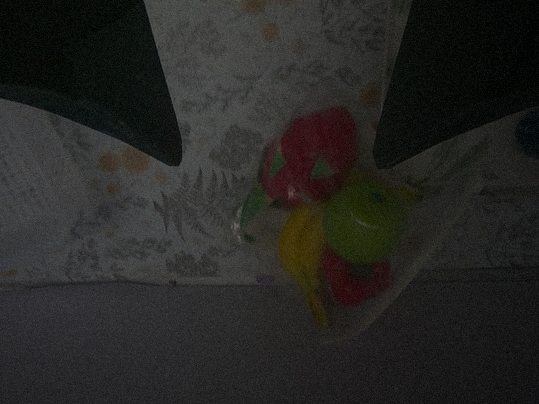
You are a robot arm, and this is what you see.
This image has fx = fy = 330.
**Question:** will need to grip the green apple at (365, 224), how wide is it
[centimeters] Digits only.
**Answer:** 7.4

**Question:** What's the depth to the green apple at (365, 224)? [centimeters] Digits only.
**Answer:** 29.5

